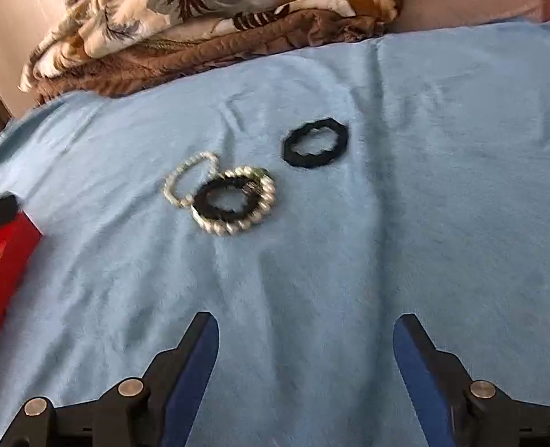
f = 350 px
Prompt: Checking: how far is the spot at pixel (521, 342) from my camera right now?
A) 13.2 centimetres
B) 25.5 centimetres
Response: A

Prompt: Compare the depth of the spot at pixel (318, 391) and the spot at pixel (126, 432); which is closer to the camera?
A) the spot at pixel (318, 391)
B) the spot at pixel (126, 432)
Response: B

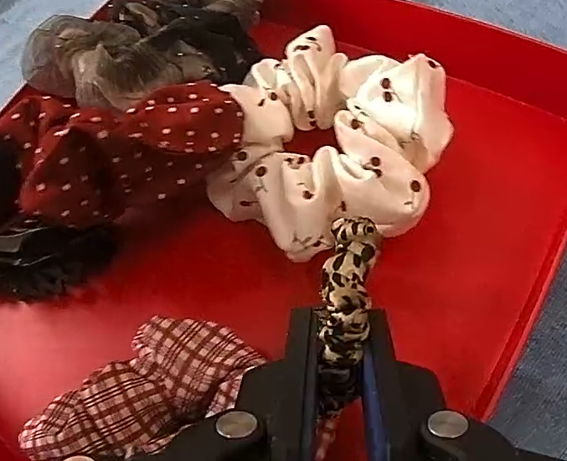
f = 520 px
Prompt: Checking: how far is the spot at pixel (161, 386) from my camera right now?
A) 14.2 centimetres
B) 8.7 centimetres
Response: A

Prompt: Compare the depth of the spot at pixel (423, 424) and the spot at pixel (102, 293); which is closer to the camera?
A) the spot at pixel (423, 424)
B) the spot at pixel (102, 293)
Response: A

